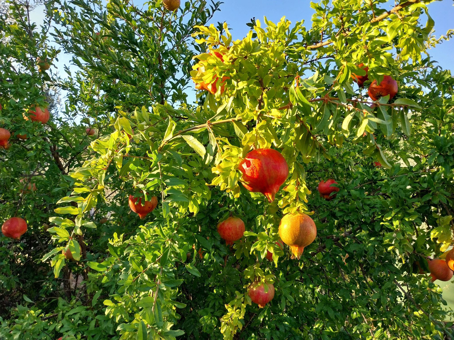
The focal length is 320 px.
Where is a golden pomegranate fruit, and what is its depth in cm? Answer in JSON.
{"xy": [297, 232], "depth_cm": 66.9}
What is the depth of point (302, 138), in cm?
62.9
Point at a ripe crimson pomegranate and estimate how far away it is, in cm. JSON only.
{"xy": [264, 171], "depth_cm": 57.9}
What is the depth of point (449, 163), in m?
0.888
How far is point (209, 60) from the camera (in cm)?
61.8
